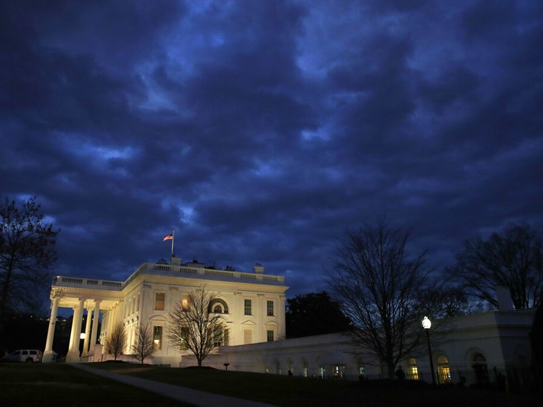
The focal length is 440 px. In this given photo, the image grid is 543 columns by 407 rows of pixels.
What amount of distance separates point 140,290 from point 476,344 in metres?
45.6

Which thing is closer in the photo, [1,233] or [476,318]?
[476,318]

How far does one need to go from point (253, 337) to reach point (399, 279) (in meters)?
42.9

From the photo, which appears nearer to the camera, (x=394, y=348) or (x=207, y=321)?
(x=394, y=348)

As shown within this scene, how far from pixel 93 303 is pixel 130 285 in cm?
1311

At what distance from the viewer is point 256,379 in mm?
25548

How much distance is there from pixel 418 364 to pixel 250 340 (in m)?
37.7

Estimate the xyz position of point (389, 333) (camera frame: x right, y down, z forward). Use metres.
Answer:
(6.37, 7.00, 23.81)

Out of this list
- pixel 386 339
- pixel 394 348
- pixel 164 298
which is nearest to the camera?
pixel 386 339

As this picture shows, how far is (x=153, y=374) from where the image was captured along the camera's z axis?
29241 millimetres

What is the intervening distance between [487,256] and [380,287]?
94.6 feet

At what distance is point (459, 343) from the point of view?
90.3 ft

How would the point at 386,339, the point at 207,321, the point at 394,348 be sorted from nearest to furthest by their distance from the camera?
the point at 386,339, the point at 394,348, the point at 207,321

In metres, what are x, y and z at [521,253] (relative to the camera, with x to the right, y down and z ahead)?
(26.24, 5.22, 46.52)

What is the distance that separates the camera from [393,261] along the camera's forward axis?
2592 cm

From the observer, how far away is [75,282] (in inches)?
2703

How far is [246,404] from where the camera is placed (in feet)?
47.1

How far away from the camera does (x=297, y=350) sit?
43.9m

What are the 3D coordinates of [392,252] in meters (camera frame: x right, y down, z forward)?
(7.15, 2.91, 26.20)

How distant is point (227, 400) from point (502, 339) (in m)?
17.9

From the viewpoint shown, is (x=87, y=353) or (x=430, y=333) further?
(x=87, y=353)

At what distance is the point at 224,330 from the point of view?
62277 mm
